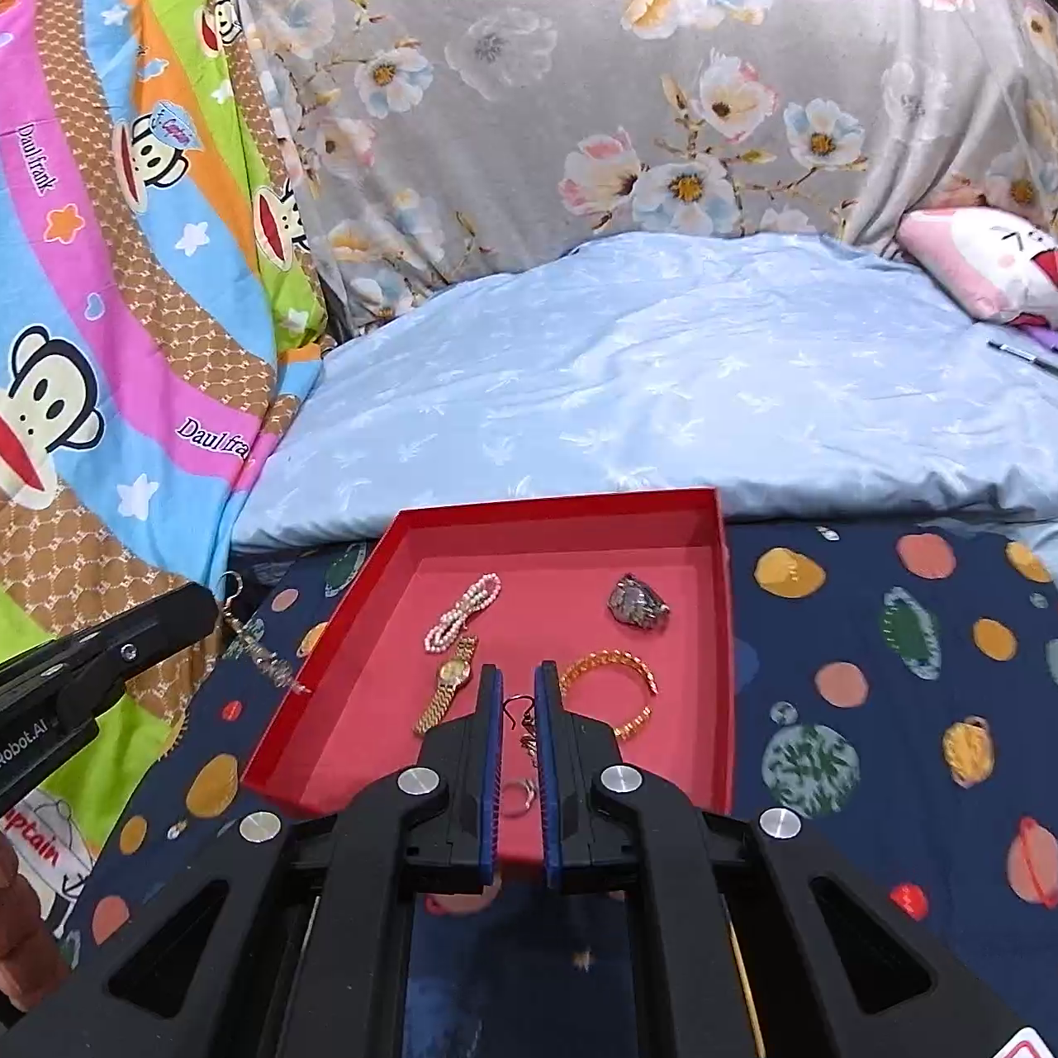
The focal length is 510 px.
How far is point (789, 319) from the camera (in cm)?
57.7
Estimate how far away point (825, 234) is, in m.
0.764
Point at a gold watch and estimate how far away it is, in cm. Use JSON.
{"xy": [448, 695], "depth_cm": 30.2}
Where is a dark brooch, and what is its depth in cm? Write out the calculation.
Position in the image: (638, 604)
Endpoints: (612, 590), (665, 622)
Apparent size = sqrt((665 - 612)^2 + (622 - 590)^2) = 62 px
Physical size ≈ 3.9 cm
Distance = focal length * physical size / apparent size = 510 * 3.9 / 62 = 32.1 cm
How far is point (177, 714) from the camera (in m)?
0.385
